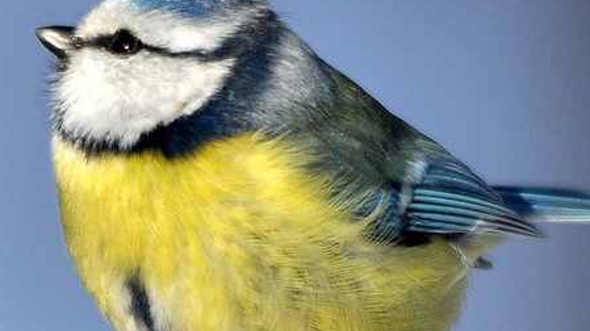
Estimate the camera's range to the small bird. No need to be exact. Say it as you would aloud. thirty-three centimetres
